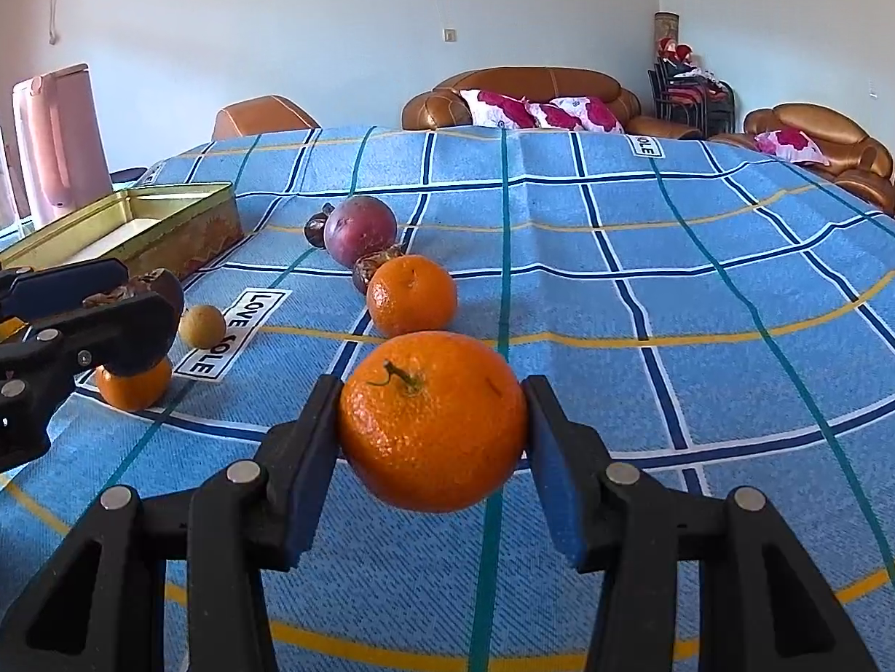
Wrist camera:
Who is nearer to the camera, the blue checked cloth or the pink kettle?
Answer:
blue checked cloth
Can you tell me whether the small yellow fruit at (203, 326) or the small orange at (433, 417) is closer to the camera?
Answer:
small orange
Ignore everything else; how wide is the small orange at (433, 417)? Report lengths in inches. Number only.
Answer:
1.7
